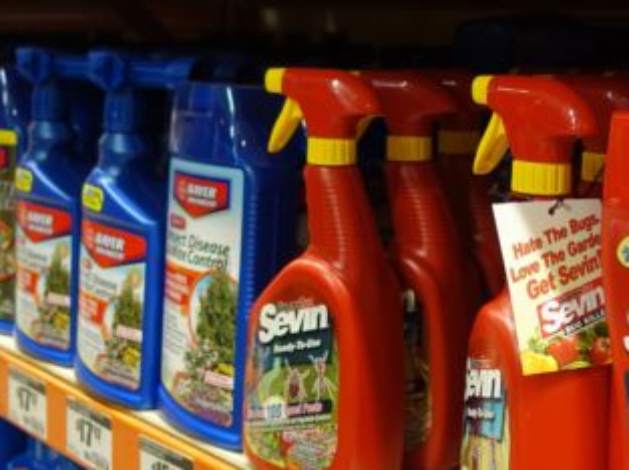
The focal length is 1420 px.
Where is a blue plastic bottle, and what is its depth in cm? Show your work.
Location: (220, 248)
Edges: (199, 436), (240, 87)
Size in pixels = sqrt((240 - 199)^2 + (436 - 87)^2) = 351 px
True size: about 23.8 cm
Depth = focal length * true size / size in pixels = 1420 * 23.8 / 351 = 96.3 cm
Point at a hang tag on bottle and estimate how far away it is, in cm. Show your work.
Location: (555, 282)
Edges: (541, 199), (569, 368)
Size in pixels = sqrt((569 - 541)^2 + (368 - 199)^2) = 171 px
True size: about 8.9 cm
Depth = focal length * true size / size in pixels = 1420 * 8.9 / 171 = 73.9 cm
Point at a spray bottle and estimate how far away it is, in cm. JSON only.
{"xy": [328, 314], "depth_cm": 85.1}
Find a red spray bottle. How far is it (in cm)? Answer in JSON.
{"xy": [539, 406], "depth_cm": 72.9}
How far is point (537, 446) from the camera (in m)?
0.729
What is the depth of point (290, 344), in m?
0.867
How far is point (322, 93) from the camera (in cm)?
87.5
